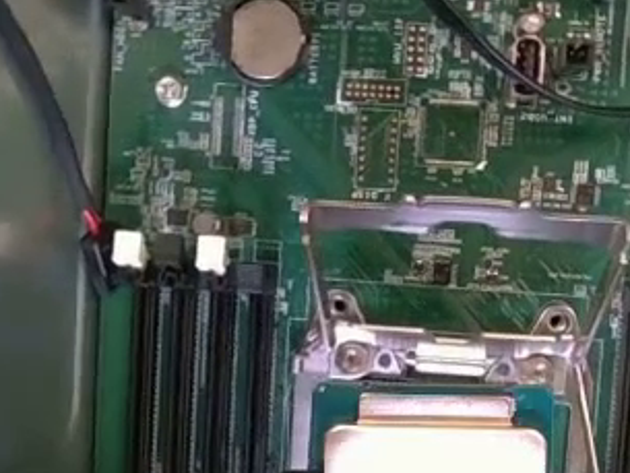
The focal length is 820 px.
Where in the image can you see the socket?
(438, 368)

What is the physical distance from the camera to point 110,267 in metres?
0.207

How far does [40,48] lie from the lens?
0.185 m

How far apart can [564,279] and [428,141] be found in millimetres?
49

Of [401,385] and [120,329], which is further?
[120,329]

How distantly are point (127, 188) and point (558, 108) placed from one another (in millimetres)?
113

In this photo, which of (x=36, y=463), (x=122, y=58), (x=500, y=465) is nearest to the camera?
(x=500, y=465)

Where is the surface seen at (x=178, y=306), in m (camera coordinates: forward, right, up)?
(0.210, -0.035, -0.018)

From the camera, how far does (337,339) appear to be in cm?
20.1

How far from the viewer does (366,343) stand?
7.95 inches

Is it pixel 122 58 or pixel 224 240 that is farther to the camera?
pixel 122 58

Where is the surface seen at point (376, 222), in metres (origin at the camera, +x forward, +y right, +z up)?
(0.204, 0.016, 0.003)

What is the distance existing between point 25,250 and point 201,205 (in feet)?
0.156

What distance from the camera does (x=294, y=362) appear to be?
206mm

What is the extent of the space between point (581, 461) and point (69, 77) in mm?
158

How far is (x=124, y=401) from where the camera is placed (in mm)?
217

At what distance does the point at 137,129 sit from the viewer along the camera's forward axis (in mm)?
217

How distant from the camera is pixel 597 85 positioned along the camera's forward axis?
20.0cm
